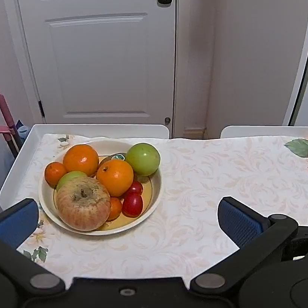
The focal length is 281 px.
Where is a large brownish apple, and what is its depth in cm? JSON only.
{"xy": [83, 203], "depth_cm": 33.4}
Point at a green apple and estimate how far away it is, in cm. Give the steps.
Location: (142, 159)
Edge pixels: (134, 145), (153, 173)
Apparent span = sqrt((153 - 134)^2 + (173 - 145)^2) = 34 px
Physical span ≈ 5.4 cm
Depth = focal length * physical span / apparent span = 281 * 5.4 / 34 = 44.6 cm
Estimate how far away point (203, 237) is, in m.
0.381
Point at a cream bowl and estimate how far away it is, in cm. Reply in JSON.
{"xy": [153, 200], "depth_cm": 41.9}
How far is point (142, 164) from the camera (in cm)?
42.3
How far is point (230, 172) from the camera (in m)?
0.476
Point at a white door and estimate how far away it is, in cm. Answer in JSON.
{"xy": [94, 8], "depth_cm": 120.4}
